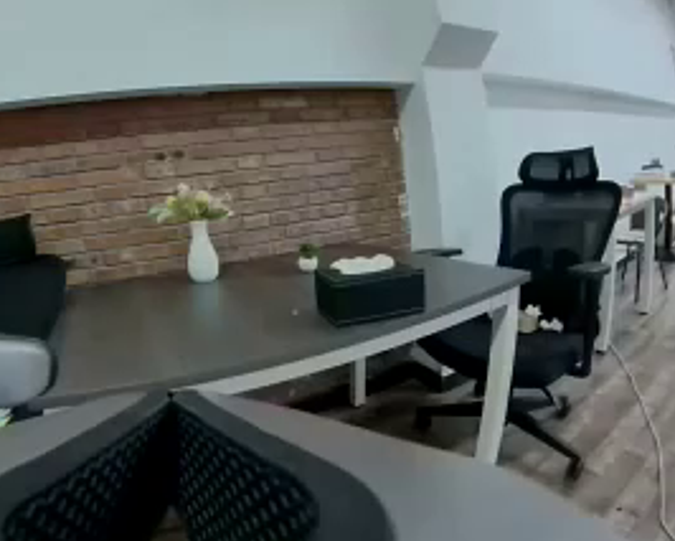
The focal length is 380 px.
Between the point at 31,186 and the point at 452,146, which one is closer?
the point at 31,186

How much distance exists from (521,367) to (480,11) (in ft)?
4.735

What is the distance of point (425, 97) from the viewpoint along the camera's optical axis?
163.0 cm

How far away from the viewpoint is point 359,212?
1731 millimetres

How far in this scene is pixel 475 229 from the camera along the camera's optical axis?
6.168ft

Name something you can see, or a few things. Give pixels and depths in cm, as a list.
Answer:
- tissue box [366,288]: 80.9 cm

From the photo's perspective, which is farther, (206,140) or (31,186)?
(206,140)

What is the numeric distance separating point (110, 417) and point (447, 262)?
49.13 inches

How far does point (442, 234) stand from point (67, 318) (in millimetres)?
1503

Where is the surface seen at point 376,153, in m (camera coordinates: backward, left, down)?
(-1.744, -0.194, -0.516)

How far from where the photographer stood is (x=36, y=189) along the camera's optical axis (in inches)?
37.96

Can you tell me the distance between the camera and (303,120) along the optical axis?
150.8 centimetres

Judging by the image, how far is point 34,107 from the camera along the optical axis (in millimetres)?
905

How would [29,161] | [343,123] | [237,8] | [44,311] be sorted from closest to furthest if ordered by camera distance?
1. [44,311]
2. [29,161]
3. [237,8]
4. [343,123]

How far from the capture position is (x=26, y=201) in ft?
3.121

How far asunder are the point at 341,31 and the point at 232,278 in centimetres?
107.2

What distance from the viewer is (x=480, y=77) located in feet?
5.956

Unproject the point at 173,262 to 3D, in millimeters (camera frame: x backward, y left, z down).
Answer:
(-1294, 577, -15)
